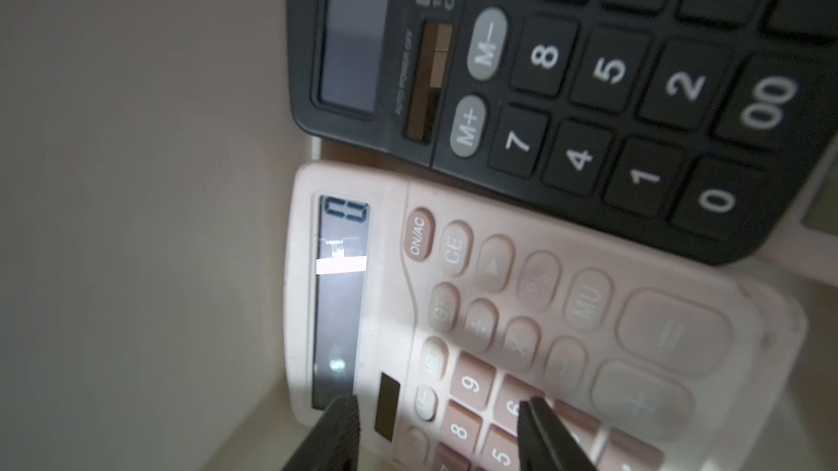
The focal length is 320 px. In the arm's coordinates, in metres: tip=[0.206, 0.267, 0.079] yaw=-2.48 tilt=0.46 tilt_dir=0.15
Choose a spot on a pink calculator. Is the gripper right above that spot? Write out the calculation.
Pink calculator: at (461, 304)
Going straight down, the gripper lands at: (467, 378)
Offset right in the picture: about -0.003 m
Offset up in the picture: about 0.026 m
Picture right, in the arm's axes = (cos(yaw), sin(yaw)) = (cos(-2.48), sin(-2.48)) = (-0.789, -0.614)
Picture up, in the arm's axes = (-sin(yaw), cos(yaw)) = (0.614, -0.789)
Move = offset right * picture right + offset up * picture up = -0.003 * (-0.789, -0.614) + 0.026 * (0.614, -0.789) = (0.018, -0.019) m
Goal = tip + move = (0.206, 0.267) + (0.018, -0.019) = (0.224, 0.248) m
Distance to move = sqrt(0.018^2 + (-0.019)^2) = 0.026 m
Lined up (within 0.02 m)? 0.026 >= 0.02, so no
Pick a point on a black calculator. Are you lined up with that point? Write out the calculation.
Black calculator: at (637, 87)
Going straight down, the gripper lands at: (467, 378)
Offset right in the picture: about 0.041 m
Offset up in the picture: about 0.086 m
Picture right, in the arm's axes = (cos(yaw), sin(yaw)) = (cos(-2.48), sin(-2.48)) = (-0.789, -0.614)
Picture up, in the arm's axes = (-sin(yaw), cos(yaw)) = (0.614, -0.789)
Move = offset right * picture right + offset up * picture up = 0.041 * (-0.789, -0.614) + 0.086 * (0.614, -0.789) = (0.020, -0.093) m
Goal = tip + move = (0.206, 0.267) + (0.020, -0.093) = (0.226, 0.174) m
Distance to move = sqrt(0.020^2 + (-0.093)^2) = 0.095 m
Lined up (within 0.02 m)? 0.095 >= 0.02, so no
